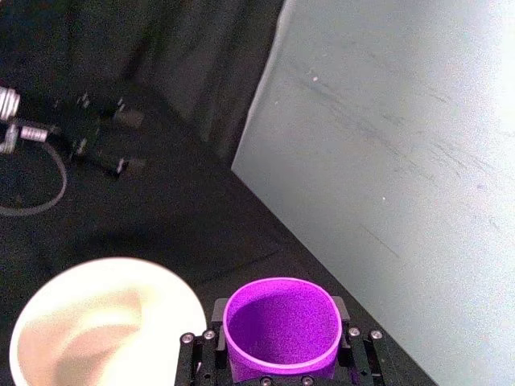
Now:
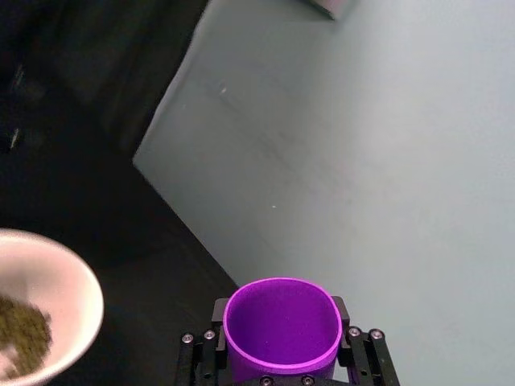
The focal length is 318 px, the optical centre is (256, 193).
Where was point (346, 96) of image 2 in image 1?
[465, 57]
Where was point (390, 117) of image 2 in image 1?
out of view
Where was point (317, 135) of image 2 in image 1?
[430, 110]
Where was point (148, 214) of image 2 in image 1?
[250, 221]
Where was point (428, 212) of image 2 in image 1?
out of view
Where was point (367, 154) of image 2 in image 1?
[503, 124]
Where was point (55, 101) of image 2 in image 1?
[159, 121]
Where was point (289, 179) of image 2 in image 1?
[399, 166]
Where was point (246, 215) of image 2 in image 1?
[352, 209]
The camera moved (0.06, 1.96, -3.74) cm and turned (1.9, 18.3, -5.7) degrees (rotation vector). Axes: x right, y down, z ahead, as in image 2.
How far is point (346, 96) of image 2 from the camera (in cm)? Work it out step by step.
Match in image 1: (465, 57)
Lens distortion: small
Corrected for the turn = (465, 57) rotated by (-1.9, -18.3, 5.7) degrees = (349, 101)
Shift in y = 101 - 96 = 5 px, too small to triangulate
Estimated depth ~ 72.0 cm
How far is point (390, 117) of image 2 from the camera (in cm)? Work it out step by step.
Match in image 1: out of view, so can't triangulate
Estimated depth ~ 68.0 cm
